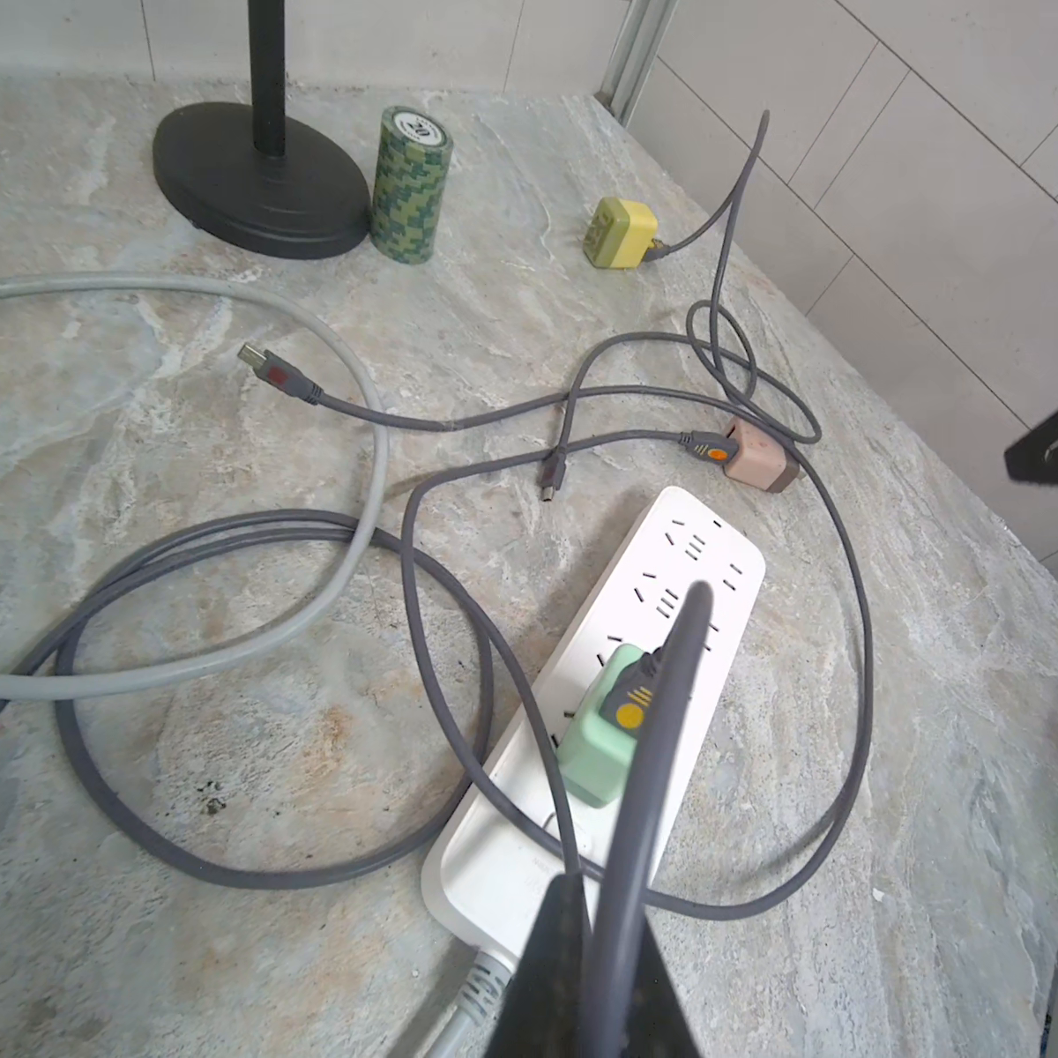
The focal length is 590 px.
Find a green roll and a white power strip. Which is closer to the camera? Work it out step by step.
Green roll: at (413, 160), depth ≈ 32.3 cm
White power strip: at (489, 872), depth ≈ 19.3 cm
Comparison: 19.3 < 32.3
Closer: white power strip
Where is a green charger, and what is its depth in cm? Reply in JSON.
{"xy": [595, 755], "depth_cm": 19.5}
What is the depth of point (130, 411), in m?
0.251
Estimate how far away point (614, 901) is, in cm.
7.1
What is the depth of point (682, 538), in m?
0.306
